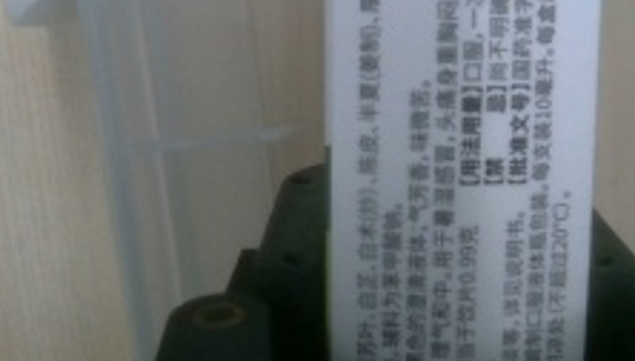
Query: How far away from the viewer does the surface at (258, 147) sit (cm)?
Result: 18.4
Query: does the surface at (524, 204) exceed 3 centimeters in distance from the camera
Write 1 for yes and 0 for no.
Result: 1
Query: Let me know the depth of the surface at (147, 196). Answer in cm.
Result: 18.8
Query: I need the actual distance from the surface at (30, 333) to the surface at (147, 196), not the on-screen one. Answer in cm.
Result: 5.6
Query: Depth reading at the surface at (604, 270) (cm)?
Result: 7.6
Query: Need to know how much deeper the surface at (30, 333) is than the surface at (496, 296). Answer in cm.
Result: 12.7
